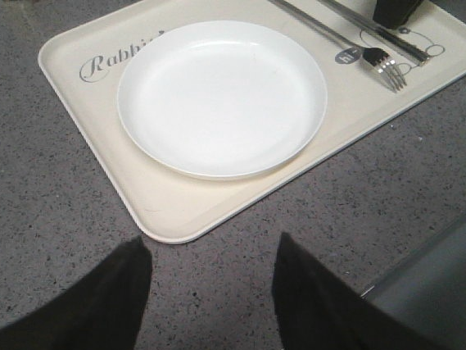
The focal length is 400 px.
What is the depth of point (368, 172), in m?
0.323
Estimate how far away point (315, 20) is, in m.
0.420
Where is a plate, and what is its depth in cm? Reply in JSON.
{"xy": [222, 98], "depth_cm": 36.9}
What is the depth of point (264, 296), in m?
0.274
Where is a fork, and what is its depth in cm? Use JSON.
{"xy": [380, 61], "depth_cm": 37.7}
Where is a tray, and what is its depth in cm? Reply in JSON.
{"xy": [174, 206], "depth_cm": 31.4}
